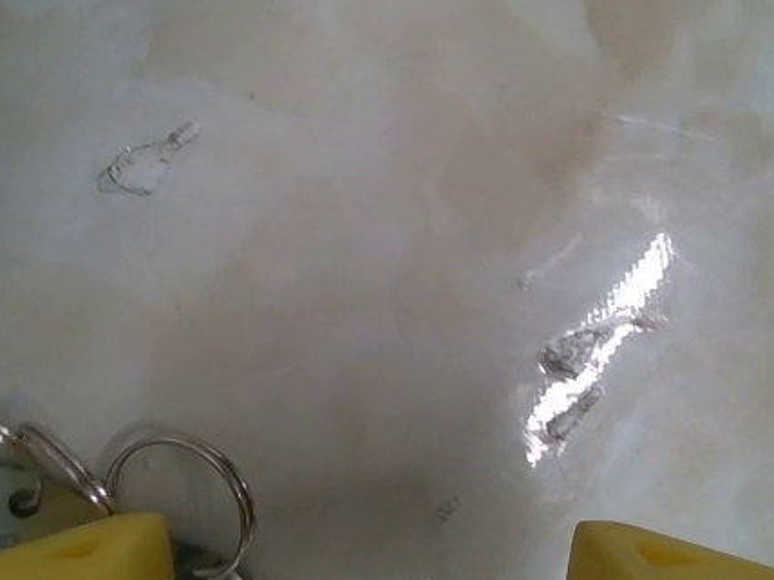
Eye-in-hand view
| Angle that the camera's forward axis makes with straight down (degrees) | 10 |
